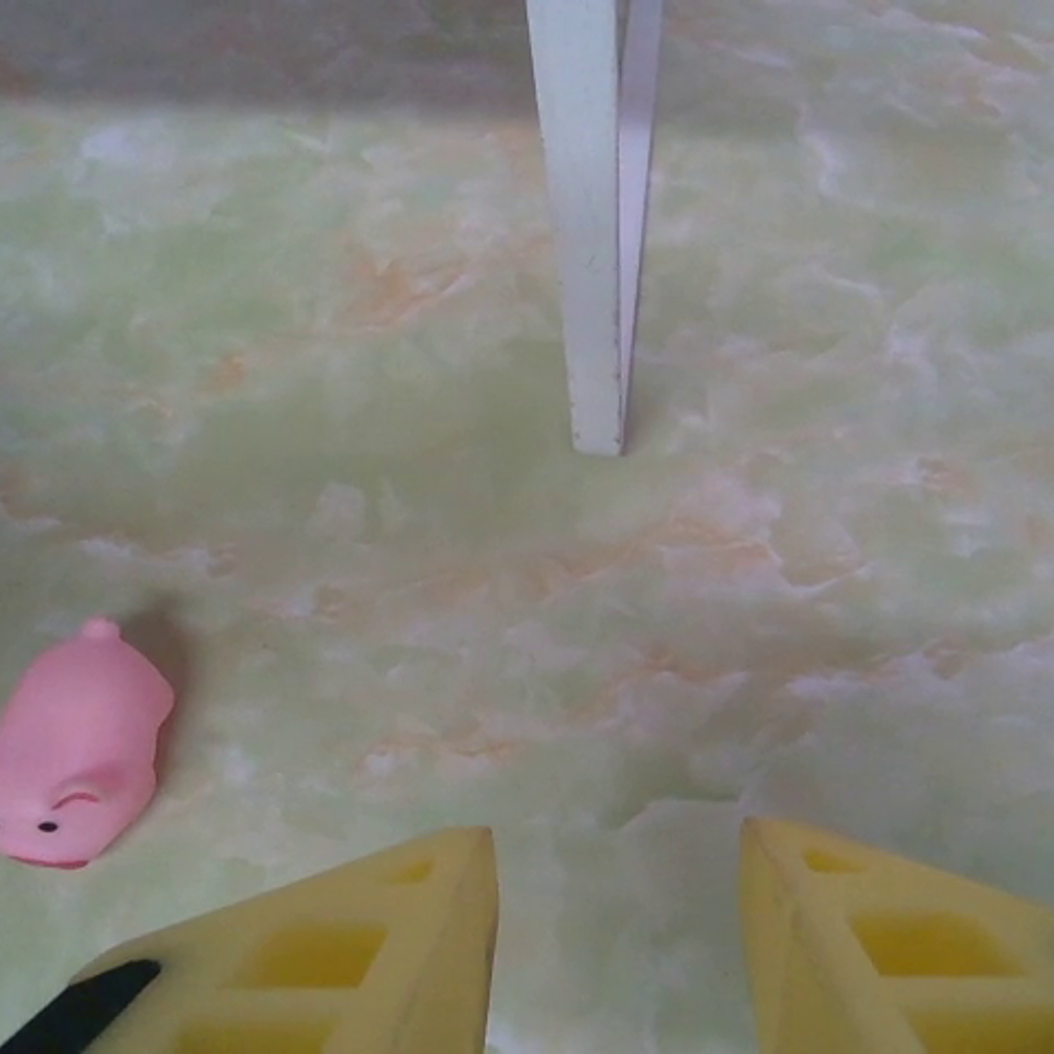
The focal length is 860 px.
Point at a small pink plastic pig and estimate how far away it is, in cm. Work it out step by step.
Pixel: (62, 778)
Edge pixels: (16, 694), (135, 817)
Apparent size = sqrt((135 - 16)^2 + (817 - 694)^2) = 171 px
Real size ≈ 3.5 cm
Depth = focal length * real size / apparent size = 860 * 3.5 / 171 = 17.6 cm
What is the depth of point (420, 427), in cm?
22.8
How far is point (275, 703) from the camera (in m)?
0.20
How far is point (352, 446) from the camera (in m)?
0.23
